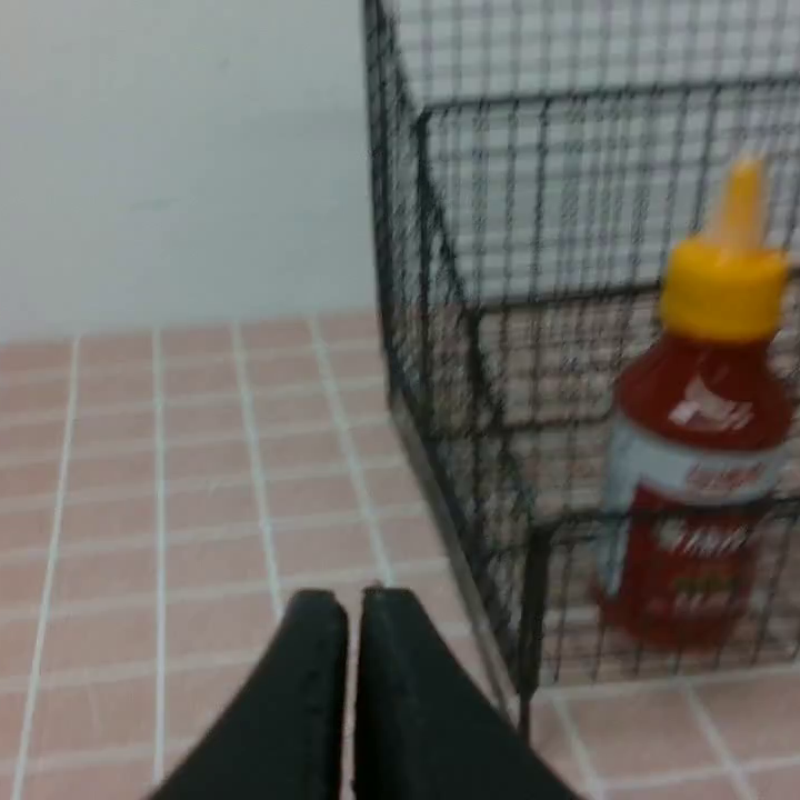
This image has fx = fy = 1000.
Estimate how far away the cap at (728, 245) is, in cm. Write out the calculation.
Physical size ≈ 5.1 cm
Opposite edges: (716, 340), (740, 159)
Size in pixels = √((740 − 716)² + (340 − 159)²) = 183 px
Depth = focal length × physical size ÷ size in pixels = 1000 × 5.1 ÷ 183 = 27.9 cm
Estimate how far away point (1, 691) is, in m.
0.385
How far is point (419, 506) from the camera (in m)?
0.472
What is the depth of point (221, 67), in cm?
54.0
